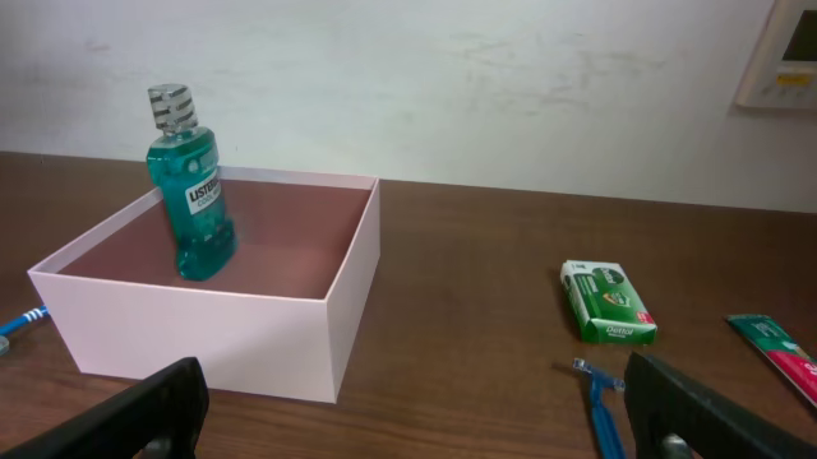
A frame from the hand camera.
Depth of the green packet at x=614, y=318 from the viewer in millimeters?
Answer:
334
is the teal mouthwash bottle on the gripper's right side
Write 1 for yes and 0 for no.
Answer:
0
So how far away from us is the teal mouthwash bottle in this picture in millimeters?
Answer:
340
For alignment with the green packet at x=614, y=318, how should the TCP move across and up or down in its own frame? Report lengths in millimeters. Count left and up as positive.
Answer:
-169, -134
